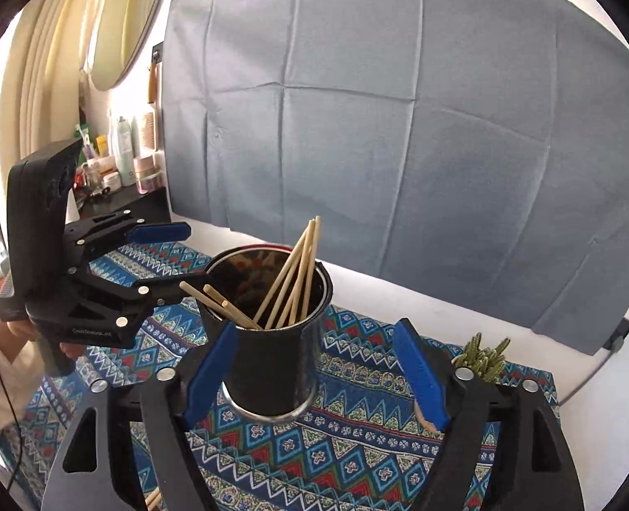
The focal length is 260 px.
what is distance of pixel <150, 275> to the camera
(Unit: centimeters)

41.0 centimeters or so.

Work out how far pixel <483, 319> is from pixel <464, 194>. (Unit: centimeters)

24.1 centimeters or so.

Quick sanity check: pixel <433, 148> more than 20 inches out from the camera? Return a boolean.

false

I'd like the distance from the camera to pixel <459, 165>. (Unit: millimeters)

Looks like 299 millimeters.

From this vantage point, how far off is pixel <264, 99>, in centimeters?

37.3 centimeters from the camera.

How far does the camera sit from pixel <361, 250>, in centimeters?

Its depth is about 43.9 centimeters.

